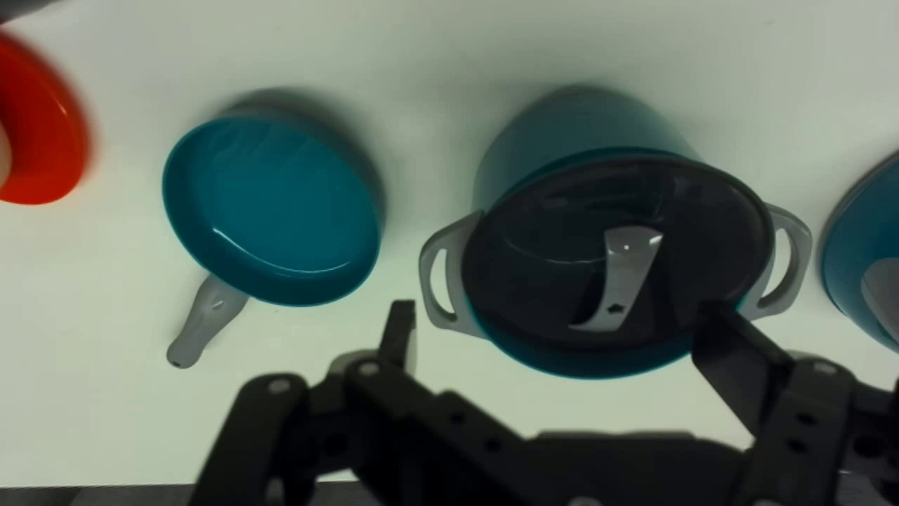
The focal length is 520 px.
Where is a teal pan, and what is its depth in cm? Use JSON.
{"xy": [281, 197], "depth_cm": 29.0}
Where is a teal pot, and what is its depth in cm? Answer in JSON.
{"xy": [582, 126], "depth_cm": 19.8}
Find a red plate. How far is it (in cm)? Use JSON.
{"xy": [45, 133], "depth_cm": 27.0}
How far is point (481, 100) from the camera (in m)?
0.252
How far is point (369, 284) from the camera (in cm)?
32.1
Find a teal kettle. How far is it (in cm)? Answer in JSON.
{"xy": [863, 238], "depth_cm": 25.1}
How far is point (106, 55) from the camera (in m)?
0.253
